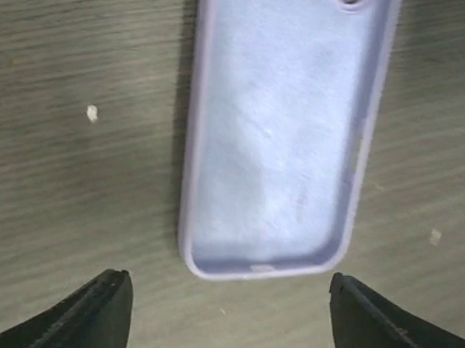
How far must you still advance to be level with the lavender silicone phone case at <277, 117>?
Approximately 7.4 centimetres.

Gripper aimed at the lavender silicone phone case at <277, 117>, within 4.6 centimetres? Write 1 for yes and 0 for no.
1

